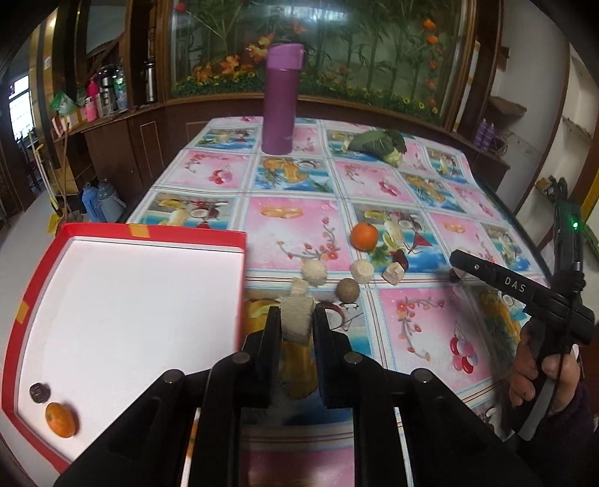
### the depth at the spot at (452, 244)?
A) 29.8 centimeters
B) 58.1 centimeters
A)

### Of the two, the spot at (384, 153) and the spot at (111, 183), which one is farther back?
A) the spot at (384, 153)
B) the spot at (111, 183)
B)

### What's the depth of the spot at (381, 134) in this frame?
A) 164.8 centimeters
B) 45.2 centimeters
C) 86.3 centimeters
B)

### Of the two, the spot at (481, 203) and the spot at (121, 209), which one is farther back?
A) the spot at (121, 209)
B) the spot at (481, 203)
A)

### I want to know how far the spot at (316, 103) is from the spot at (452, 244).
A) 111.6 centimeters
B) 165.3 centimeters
A)

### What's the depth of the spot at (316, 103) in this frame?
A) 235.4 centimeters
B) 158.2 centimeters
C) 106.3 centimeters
C)

